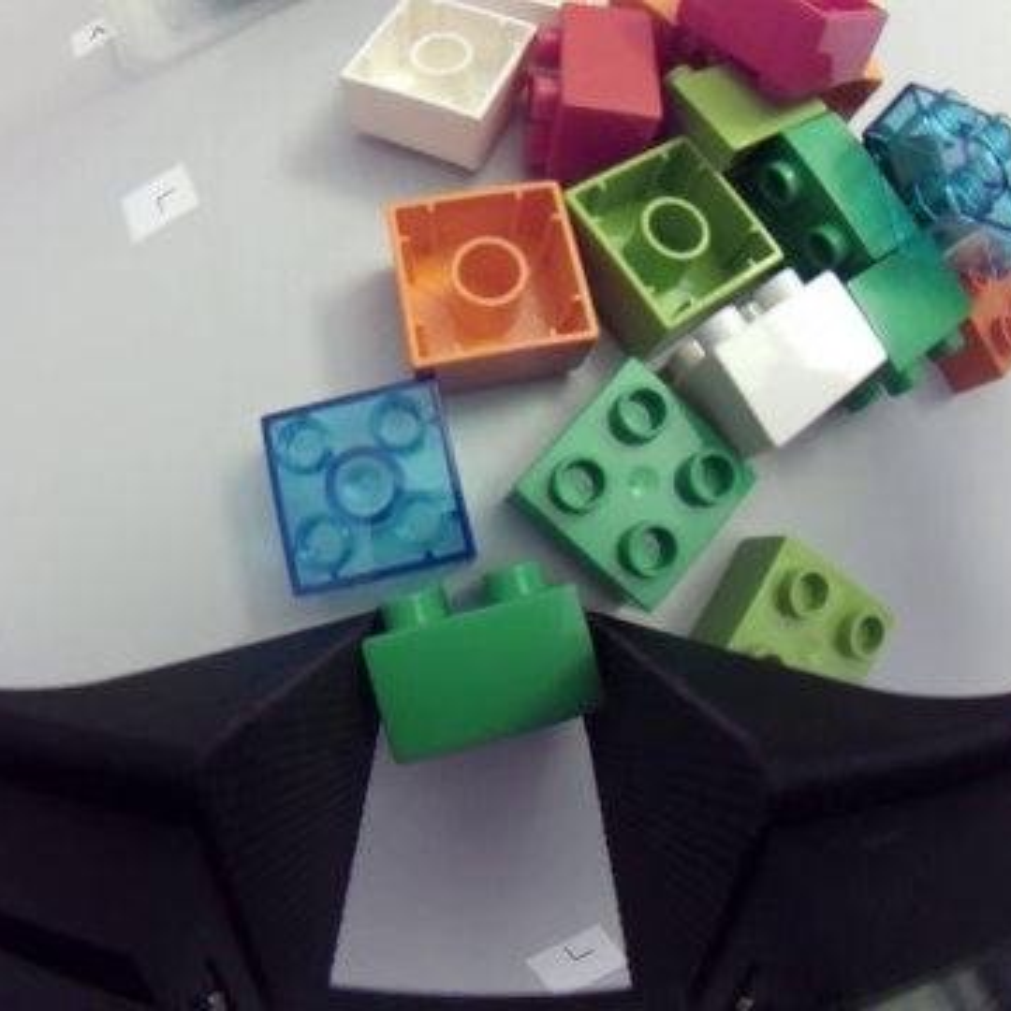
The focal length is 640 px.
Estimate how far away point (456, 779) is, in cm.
11.3
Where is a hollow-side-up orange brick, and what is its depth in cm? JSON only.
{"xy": [487, 276], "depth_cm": 11.2}
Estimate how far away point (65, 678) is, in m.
0.113
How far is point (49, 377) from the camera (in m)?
0.122
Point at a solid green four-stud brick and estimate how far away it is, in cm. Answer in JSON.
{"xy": [636, 481], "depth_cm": 10.4}
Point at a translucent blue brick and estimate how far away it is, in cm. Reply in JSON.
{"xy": [360, 484], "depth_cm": 10.3}
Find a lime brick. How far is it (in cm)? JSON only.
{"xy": [796, 608], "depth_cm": 9.9}
